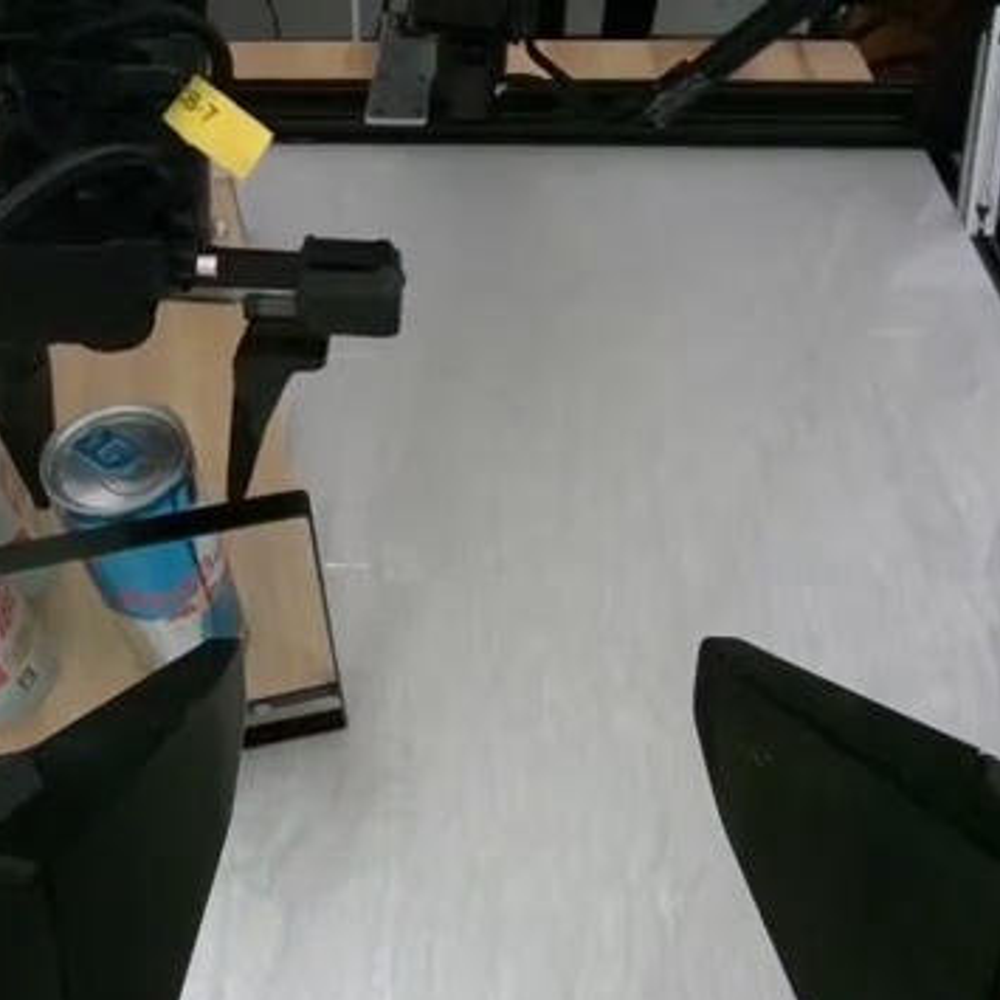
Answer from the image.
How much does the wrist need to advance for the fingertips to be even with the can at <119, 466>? 207mm.
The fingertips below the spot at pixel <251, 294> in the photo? Yes.
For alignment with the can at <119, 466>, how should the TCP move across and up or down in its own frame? You'd move 101mm left and 37mm down.
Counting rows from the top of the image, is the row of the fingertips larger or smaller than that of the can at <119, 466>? The row number is larger for the fingertips.
